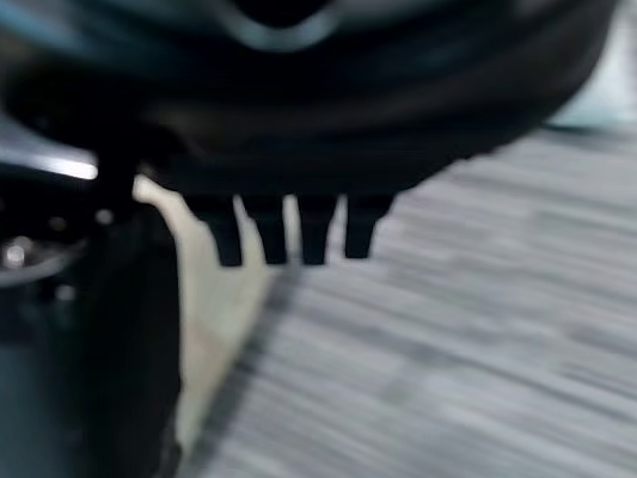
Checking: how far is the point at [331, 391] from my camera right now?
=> roughly 63.2cm
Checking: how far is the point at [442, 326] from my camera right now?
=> roughly 65.2cm
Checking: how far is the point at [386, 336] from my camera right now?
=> roughly 66.5cm
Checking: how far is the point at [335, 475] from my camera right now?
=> roughly 55.9cm
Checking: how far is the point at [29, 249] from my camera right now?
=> roughly 6.1cm
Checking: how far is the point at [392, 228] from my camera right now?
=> roughly 77.8cm
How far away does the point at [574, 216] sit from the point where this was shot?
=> roughly 70.3cm
